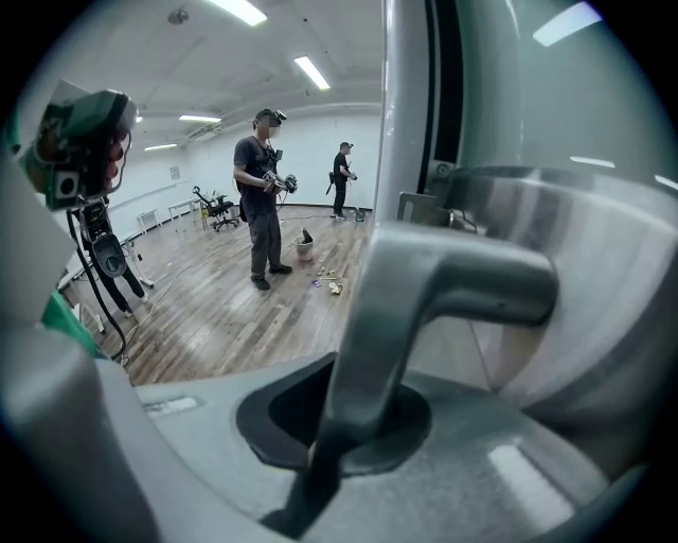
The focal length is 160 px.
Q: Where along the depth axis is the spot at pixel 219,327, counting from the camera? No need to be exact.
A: About 4 feet.
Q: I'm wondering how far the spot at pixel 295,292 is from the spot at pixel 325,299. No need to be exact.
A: 1 foot
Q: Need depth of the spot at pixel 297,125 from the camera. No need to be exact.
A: It's about 11 feet away.
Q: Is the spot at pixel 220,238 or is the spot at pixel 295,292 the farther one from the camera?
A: The more distant is the spot at pixel 220,238.
